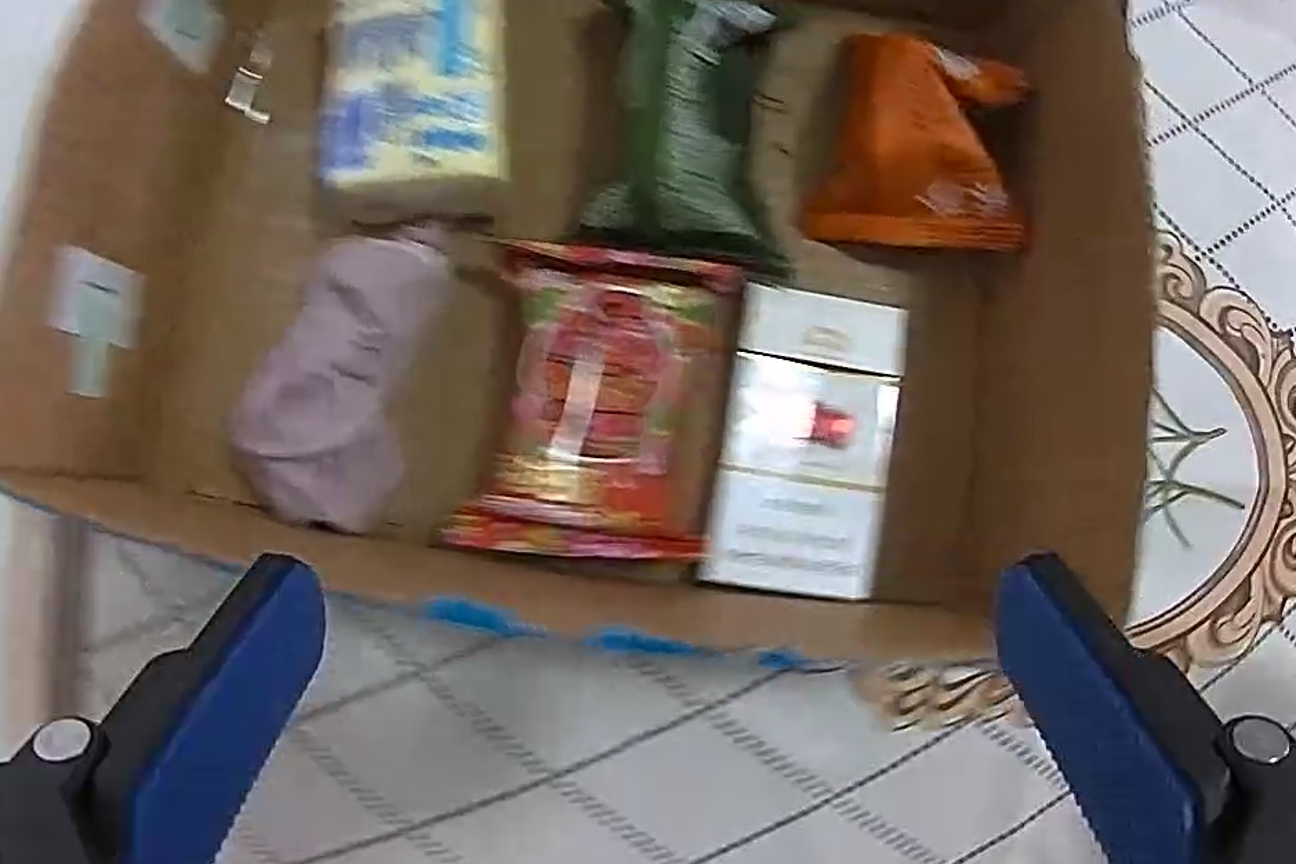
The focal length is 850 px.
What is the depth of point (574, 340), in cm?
27.5
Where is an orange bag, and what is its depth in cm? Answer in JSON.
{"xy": [919, 158], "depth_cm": 27.1}
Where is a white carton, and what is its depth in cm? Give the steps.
Position in the image: (809, 447)
Edge pixels: (724, 431), (892, 461)
Apparent span = sqrt((892 - 724)**2 + (461 - 431)**2) = 171 px
Actual span ~ 5.9 cm
Depth = focal length * actual span / apparent span = 850 * 5.9 / 171 = 29.3 cm
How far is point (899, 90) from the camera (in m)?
0.271
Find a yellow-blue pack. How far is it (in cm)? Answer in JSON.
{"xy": [418, 82], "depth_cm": 27.4}
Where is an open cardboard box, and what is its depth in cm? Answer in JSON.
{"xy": [1051, 151], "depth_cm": 26.6}
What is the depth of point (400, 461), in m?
0.275
